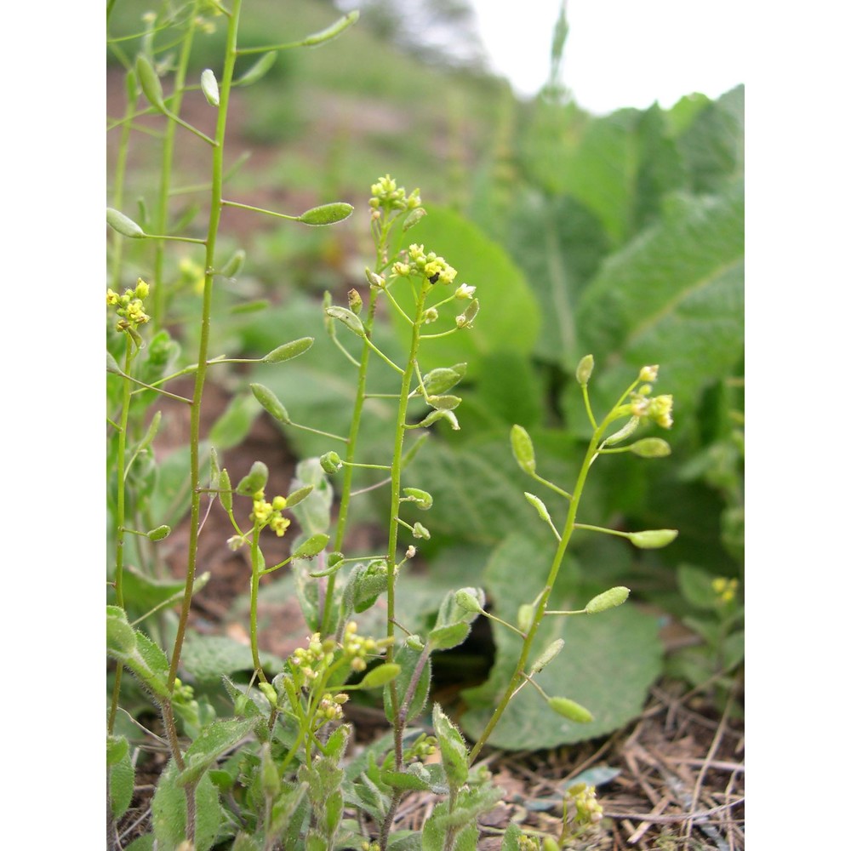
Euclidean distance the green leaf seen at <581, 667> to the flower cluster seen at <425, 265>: 4.0 inches.
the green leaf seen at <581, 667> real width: 1.5 inches.
